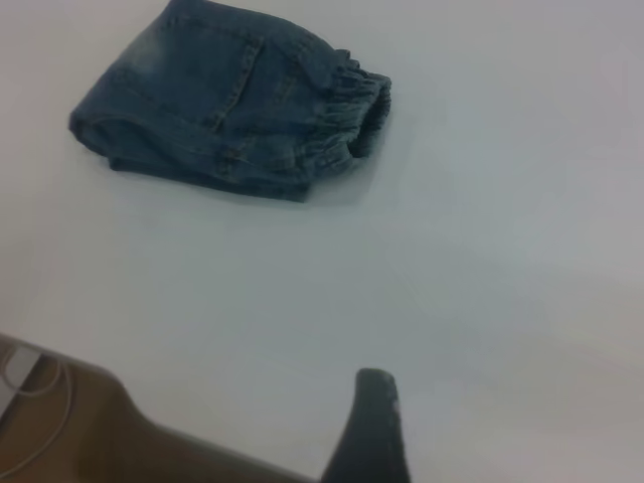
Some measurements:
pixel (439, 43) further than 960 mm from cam No.
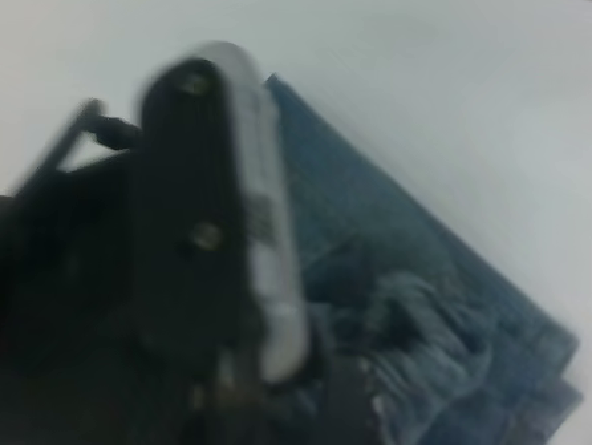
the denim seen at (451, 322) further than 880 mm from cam No.
